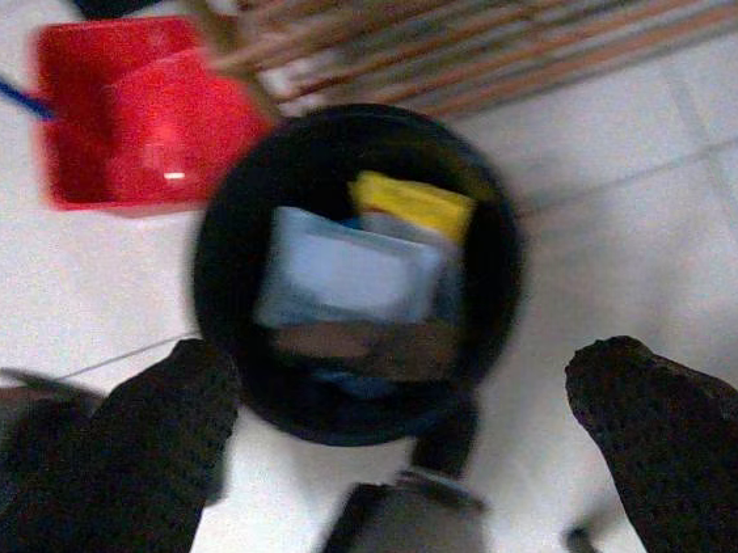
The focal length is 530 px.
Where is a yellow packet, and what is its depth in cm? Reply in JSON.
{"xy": [427, 206], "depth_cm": 48.4}
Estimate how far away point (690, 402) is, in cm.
7.2
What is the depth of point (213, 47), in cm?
40.0
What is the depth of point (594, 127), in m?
0.615
